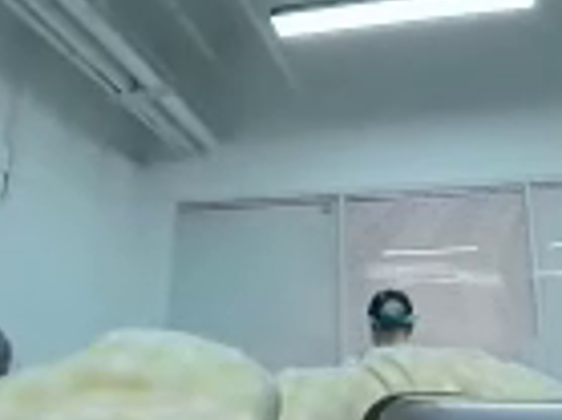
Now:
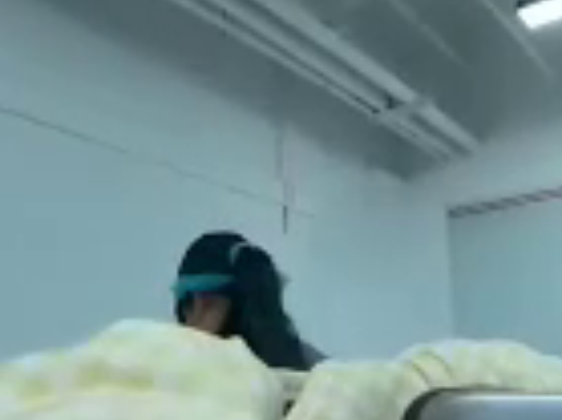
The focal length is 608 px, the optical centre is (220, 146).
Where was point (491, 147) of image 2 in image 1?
[227, 148]
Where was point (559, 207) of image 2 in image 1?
[283, 215]
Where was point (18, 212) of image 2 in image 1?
out of view
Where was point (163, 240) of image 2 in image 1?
out of view
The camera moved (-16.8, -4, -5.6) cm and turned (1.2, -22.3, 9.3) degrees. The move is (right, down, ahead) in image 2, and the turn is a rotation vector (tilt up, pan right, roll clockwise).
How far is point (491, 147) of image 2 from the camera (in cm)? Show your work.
Same point in image 1: (227, 148)
Lens distortion: too large to triangulate
Depth: about 354.0 cm
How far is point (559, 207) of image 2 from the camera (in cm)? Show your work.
Same point in image 1: (283, 215)
Lens distortion: too large to triangulate
Depth: about 315.5 cm
